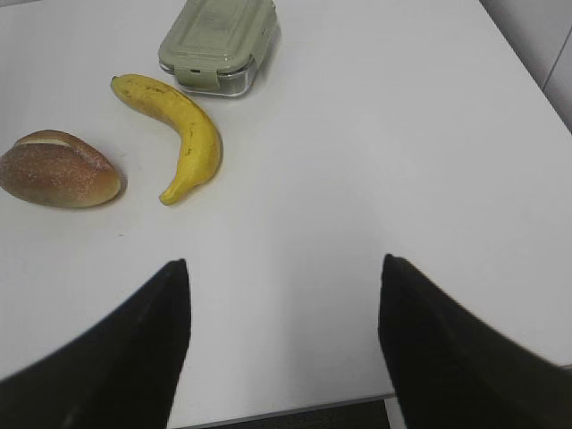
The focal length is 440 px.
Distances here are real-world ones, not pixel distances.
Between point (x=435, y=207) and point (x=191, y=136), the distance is 22.6 centimetres.
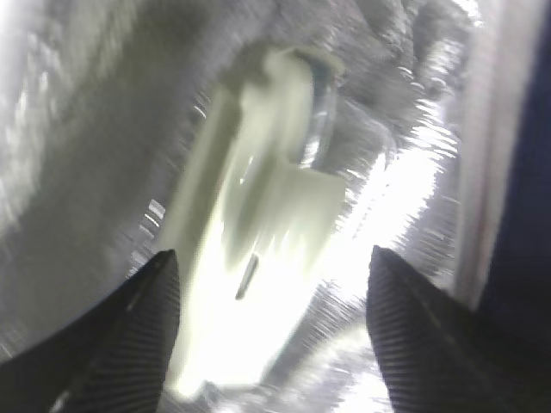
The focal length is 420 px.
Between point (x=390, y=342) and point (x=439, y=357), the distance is 2.8 centimetres.
